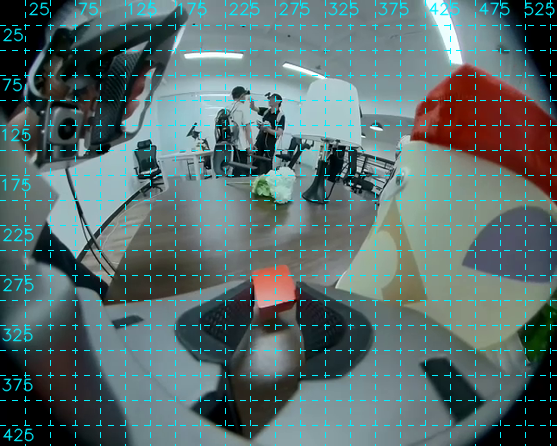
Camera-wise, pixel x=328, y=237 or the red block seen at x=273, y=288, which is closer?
the red block seen at x=273, y=288
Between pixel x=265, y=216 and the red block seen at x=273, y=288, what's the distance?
23.4 centimetres
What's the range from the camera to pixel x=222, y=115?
131.7 centimetres
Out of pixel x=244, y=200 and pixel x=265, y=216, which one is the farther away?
pixel x=244, y=200
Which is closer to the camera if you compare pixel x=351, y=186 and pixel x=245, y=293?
pixel x=245, y=293
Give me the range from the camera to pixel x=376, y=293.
8.3 centimetres
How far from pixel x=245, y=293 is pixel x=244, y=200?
33.0 centimetres
